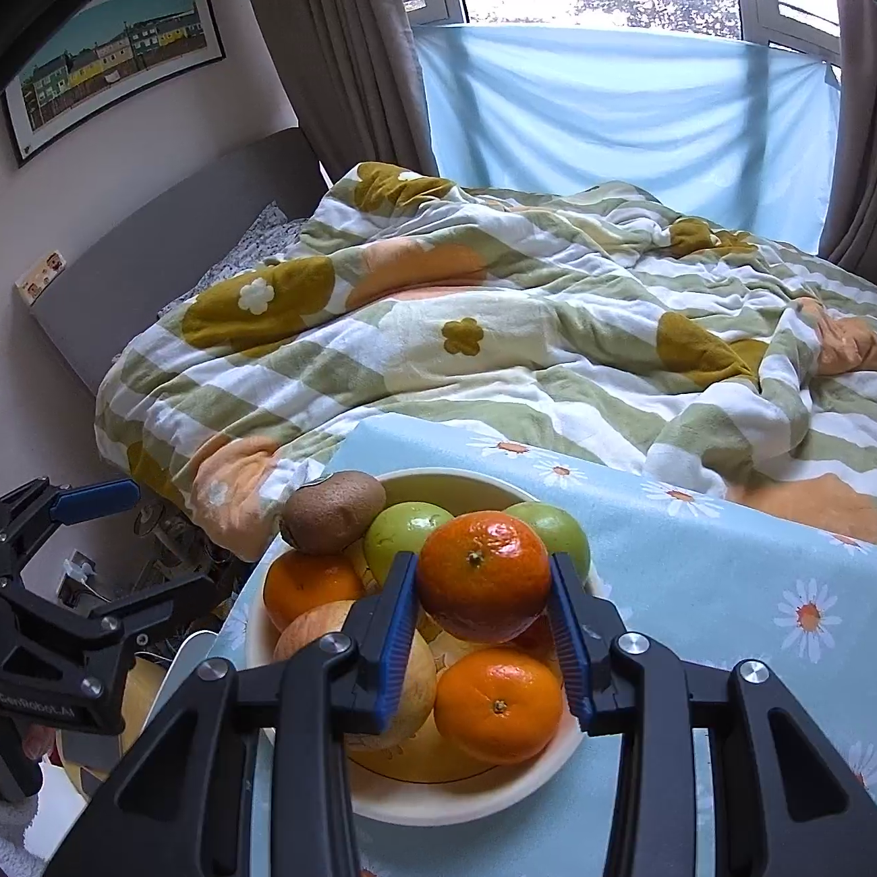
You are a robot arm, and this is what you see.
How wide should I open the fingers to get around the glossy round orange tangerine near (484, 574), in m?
0.036m
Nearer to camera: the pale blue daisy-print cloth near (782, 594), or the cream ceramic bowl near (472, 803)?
the cream ceramic bowl
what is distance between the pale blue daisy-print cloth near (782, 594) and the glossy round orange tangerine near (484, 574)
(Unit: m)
0.218m
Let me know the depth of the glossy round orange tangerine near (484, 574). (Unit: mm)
101mm
